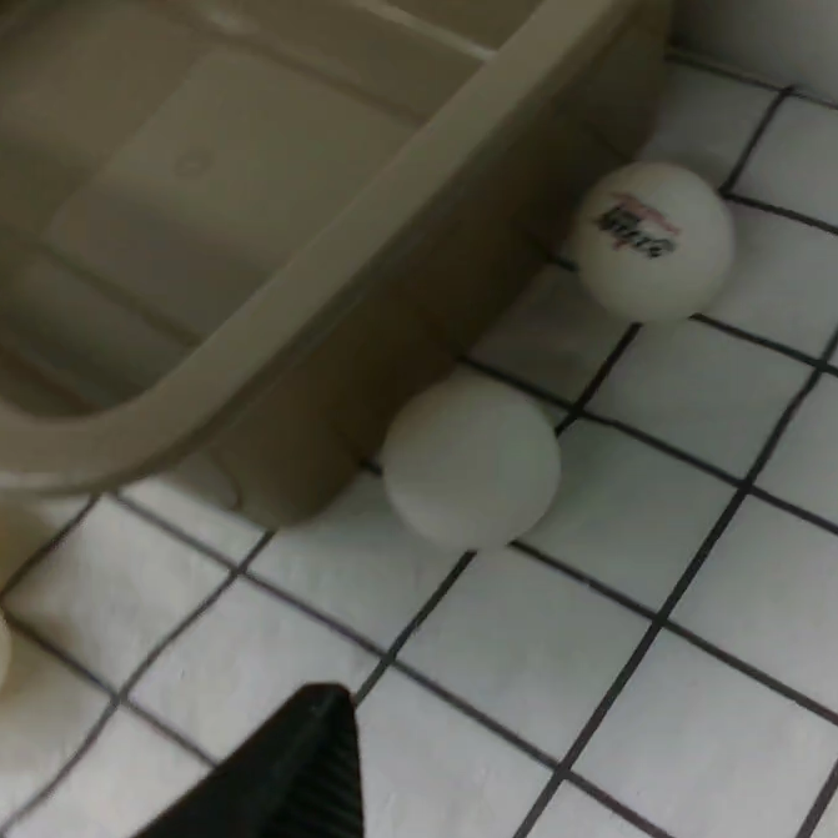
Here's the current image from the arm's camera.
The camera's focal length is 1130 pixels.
(1) Confirm or deny: the plain ball located at [472, 441] is wider than 3 cm.
Solution: yes
